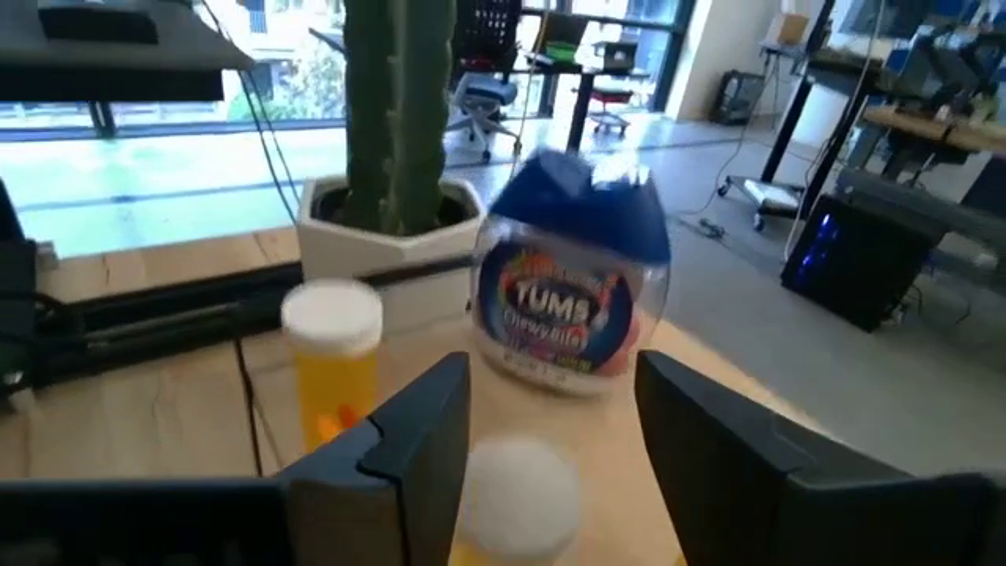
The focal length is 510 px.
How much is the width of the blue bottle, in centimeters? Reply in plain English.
The real-world width of the blue bottle is close to 7.5 centimetres.
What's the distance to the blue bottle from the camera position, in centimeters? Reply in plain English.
The z-distance from the camera to the blue bottle is 18.8 centimetres.
